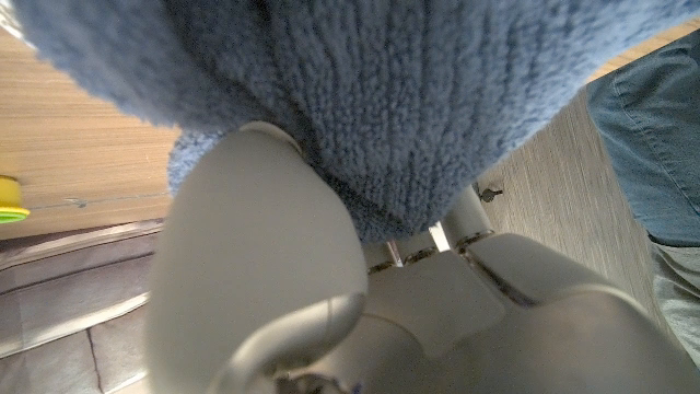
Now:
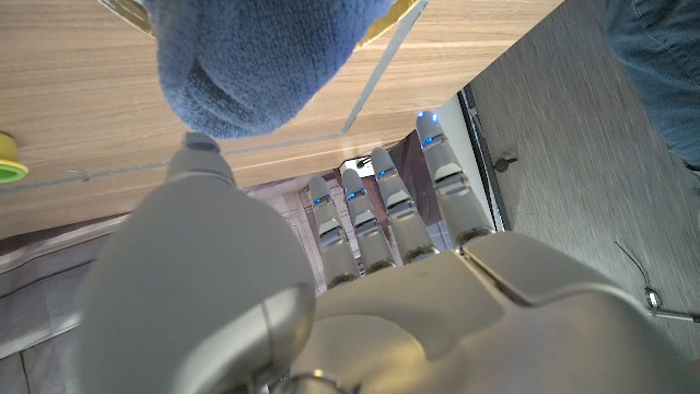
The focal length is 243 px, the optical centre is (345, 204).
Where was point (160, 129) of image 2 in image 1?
[165, 173]
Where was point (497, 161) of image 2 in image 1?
[484, 191]
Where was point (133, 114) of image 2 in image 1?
[142, 164]
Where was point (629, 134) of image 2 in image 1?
[605, 184]
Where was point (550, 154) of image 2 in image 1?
[533, 192]
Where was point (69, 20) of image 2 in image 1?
[99, 113]
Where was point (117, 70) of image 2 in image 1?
[135, 140]
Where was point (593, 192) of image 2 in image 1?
[569, 233]
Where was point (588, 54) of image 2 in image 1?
[574, 105]
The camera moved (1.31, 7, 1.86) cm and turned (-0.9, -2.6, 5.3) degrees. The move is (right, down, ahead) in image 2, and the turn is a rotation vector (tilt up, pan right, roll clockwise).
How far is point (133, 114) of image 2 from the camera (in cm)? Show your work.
Match in image 1: (142, 164)
Lens distortion: small, but non-square pixels can throw off triangulation
Depth by eye ≈ 28.4 cm
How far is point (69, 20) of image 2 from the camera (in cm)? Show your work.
Match in image 1: (99, 113)
Lens distortion: small, but non-square pixels can throw off triangulation
Depth by eye ≈ 17.1 cm
